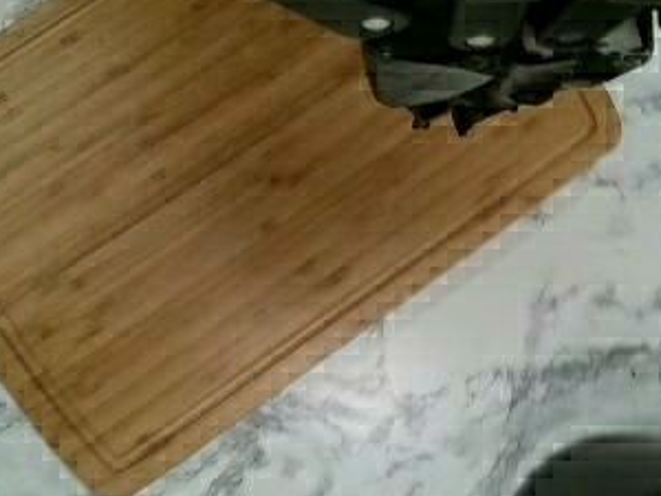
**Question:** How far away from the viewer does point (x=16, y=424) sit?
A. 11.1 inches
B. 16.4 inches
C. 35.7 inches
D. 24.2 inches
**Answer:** B.

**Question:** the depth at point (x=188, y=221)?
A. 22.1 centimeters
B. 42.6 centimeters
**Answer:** B.

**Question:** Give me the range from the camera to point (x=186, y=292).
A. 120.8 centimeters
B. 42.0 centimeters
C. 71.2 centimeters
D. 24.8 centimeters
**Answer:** B.

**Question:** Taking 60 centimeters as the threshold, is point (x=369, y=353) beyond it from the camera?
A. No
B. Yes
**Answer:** A.

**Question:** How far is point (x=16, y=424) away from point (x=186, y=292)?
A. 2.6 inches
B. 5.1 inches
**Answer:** B.

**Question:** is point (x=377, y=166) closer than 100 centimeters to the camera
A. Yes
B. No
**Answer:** A.

